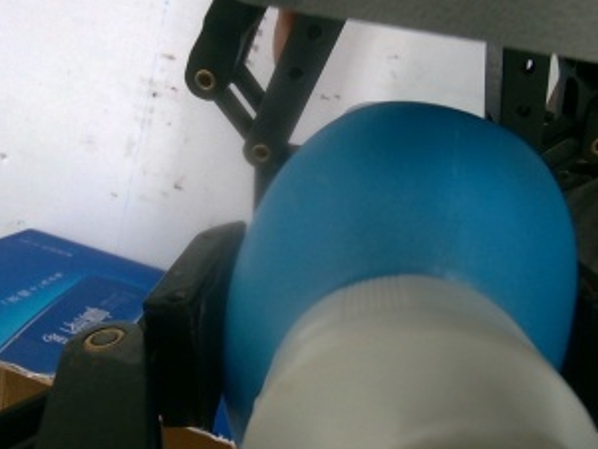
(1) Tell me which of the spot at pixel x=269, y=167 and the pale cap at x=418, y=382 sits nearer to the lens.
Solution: The pale cap at x=418, y=382.
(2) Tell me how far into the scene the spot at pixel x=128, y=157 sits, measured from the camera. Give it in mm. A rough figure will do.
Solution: Approx. 372 millimetres.
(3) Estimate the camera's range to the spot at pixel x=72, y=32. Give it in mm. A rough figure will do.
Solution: Approx. 350 millimetres.
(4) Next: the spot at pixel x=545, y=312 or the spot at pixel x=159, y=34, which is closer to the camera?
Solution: The spot at pixel x=545, y=312.
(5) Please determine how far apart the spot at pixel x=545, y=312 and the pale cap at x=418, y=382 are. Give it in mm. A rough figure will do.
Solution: Approx. 38 millimetres.
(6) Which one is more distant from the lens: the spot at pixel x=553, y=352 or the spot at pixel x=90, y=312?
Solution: The spot at pixel x=90, y=312.
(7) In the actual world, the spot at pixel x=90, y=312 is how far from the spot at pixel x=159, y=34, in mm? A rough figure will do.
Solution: Approx. 215 millimetres.
